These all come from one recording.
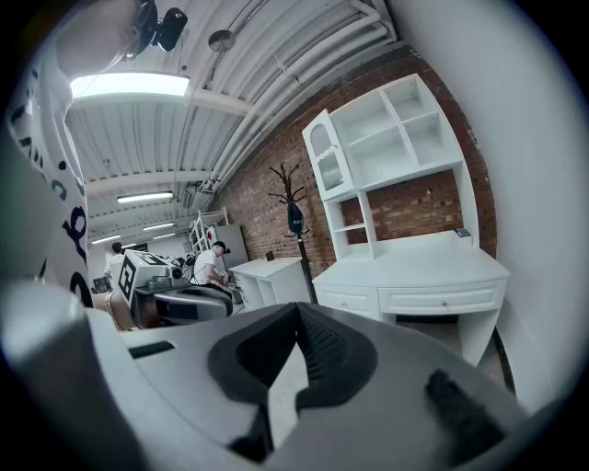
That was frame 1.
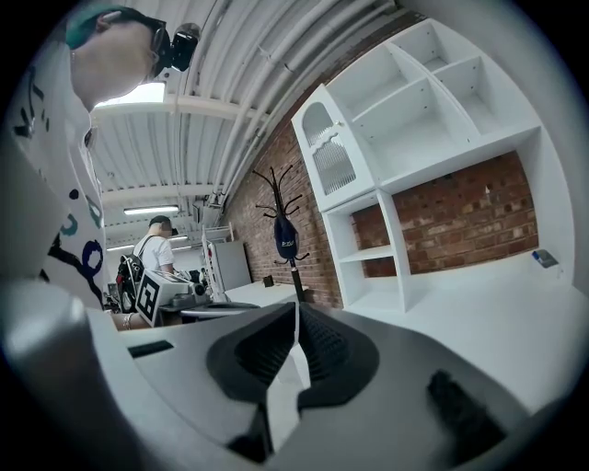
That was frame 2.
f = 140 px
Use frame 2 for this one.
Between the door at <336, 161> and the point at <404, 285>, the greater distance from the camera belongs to the door at <336, 161>.
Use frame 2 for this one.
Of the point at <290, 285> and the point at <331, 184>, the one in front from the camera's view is the point at <331, 184>.
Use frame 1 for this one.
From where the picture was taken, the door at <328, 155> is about 0.95 metres away.
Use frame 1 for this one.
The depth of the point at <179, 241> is 4.27 metres.
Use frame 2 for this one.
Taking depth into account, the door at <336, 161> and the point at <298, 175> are 0.71 metres apart.
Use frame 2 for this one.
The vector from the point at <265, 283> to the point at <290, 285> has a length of 0.33 metres.
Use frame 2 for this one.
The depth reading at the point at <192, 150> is 1.72 metres.
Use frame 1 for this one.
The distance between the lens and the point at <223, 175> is 2.55 metres.
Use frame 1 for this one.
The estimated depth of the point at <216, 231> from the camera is 2.40 metres.
